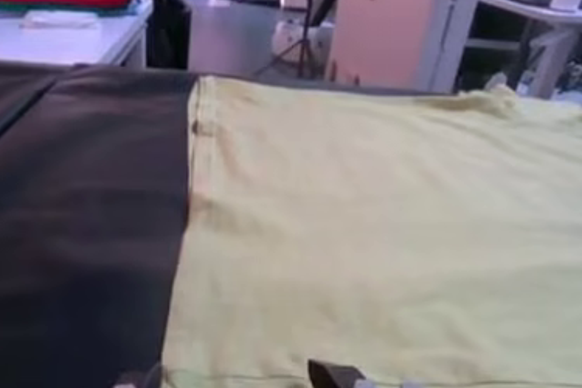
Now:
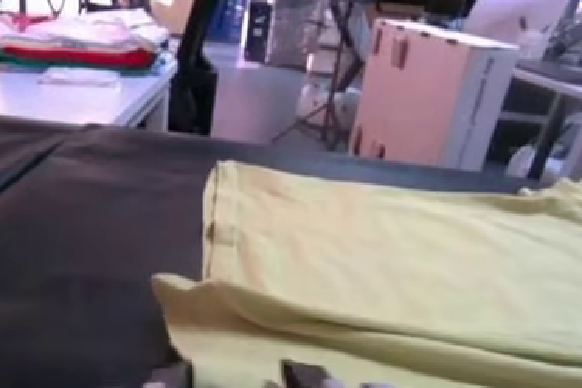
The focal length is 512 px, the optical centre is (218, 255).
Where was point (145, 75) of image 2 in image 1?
[123, 15]
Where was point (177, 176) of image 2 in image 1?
[166, 106]
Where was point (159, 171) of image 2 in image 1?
[148, 103]
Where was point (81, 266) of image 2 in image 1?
[93, 183]
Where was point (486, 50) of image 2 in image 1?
out of view
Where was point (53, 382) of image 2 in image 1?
[86, 267]
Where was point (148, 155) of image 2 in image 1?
[136, 90]
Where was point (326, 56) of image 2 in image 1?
out of view
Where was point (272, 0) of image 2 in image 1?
out of view
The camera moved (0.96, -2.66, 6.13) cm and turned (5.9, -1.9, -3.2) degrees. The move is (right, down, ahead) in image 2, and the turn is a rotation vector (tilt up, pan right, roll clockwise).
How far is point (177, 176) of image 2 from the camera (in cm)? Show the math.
Same point in image 1: (166, 106)
Lens distortion: small
Corrected for the turn = (166, 106) rotated by (-5.9, 1.9, 3.2) degrees = (191, 160)
Parallax in y = 160 - 176 = -16 px
Pixels from centre = 160 - 255 = -95 px
Depth = (focal length * move down - pixels from centre * move ahead) / parallax = (512 * (-2.66) - (-95) * 6.13) / (-16) = (-1361.92 - (-582.35)) / (-16) = -779.57 / (-16) = 48.7 cm
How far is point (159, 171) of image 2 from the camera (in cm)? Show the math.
Same point in image 1: (148, 103)
Lens distortion: small
Corrected for the turn = (148, 103) rotated by (-5.9, 1.9, 3.2) degrees = (174, 156)
Parallax in x = 174 - 159 = 15 px
Pixels from centre = 174 - 218 = -44 px
Depth = (focal length * move right - pixels from centre * move ahead) / parallax = (512 * 0.96 - (-44) * 6.13) / 15 = (491.52 - (-269.72)) / 15 = 761.24 / 15 = 50.7 cm
